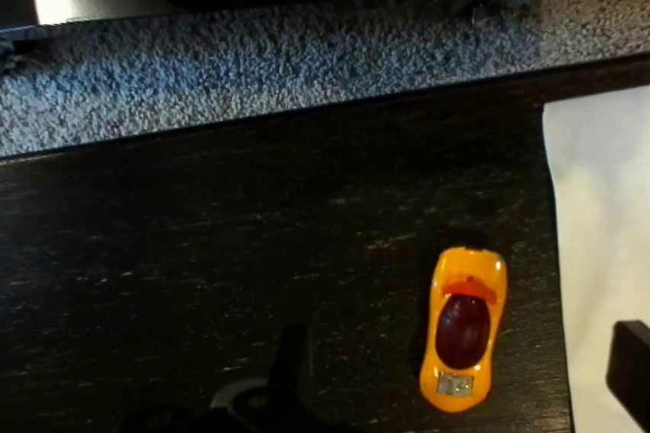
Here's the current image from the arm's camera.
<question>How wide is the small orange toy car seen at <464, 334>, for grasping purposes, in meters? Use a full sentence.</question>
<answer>A gripper closing on the small orange toy car seen at <464, 334> needs an opening of about 0.028 meters.</answer>
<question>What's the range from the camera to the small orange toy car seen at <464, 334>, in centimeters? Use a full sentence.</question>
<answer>The small orange toy car seen at <464, 334> has a depth from the camera of 22.7 centimeters.</answer>
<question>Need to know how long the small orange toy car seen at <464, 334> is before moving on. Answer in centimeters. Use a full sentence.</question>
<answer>Along its longest axis, the small orange toy car seen at <464, 334> measures 7.2 centimeters.</answer>
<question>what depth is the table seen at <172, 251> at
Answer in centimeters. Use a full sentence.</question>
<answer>From where the picture was taken, the table seen at <172, 251> is about 25.1 centimeters away.</answer>
